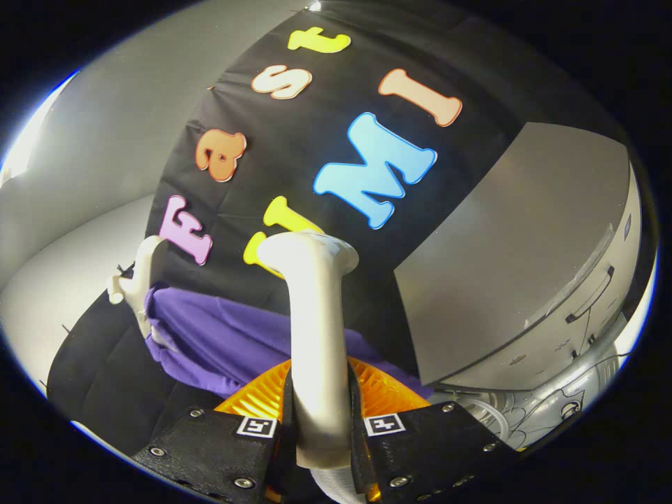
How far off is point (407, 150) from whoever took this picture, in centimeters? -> Roughly 66.4 centimeters
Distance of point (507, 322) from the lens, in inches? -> Roughly 8.3 inches
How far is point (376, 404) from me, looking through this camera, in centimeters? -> Roughly 8.1 centimeters
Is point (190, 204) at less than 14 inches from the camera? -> No
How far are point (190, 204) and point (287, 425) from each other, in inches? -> Roughly 41.0 inches
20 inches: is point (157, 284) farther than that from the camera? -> No
